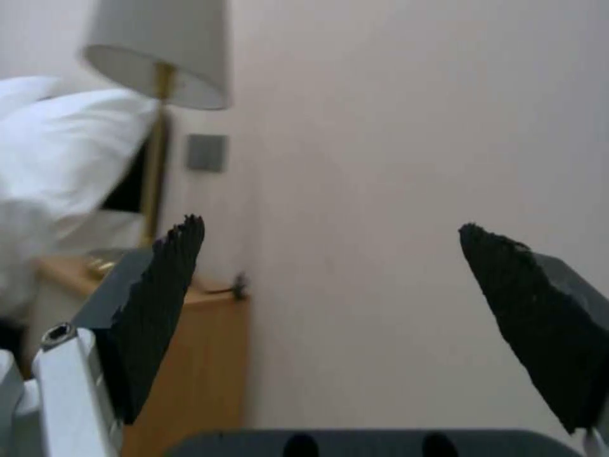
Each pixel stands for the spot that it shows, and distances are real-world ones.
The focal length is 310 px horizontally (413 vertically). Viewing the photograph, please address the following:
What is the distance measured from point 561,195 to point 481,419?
13.99 inches

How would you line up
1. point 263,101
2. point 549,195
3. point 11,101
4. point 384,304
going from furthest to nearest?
point 11,101 > point 263,101 > point 384,304 > point 549,195

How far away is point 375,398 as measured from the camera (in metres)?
0.710

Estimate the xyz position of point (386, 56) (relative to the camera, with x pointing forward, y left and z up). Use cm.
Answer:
(75.3, -20.1, 32.0)

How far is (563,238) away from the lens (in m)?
0.565

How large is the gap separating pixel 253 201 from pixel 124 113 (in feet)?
1.701

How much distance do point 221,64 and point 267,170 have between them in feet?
0.866

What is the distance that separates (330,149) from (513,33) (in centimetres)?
42.8

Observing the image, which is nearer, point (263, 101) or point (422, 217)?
point (422, 217)

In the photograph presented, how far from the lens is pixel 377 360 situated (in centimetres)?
71.5

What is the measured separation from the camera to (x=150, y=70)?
2.489ft

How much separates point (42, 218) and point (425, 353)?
967mm

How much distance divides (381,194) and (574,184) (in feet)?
1.175

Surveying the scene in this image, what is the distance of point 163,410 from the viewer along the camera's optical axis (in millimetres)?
592

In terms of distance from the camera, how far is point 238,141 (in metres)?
0.964

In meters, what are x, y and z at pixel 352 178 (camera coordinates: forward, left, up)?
(0.777, -0.120, 0.099)

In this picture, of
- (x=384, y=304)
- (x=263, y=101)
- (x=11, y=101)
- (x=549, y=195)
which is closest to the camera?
(x=549, y=195)

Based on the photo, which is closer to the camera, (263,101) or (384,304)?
(384,304)

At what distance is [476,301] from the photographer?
0.627 m

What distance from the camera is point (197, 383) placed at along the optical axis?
66.2cm

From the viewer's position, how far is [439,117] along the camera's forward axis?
0.685m

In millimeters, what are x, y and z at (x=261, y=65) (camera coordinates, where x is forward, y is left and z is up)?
(940, 131, 380)

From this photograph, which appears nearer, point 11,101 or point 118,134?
point 118,134
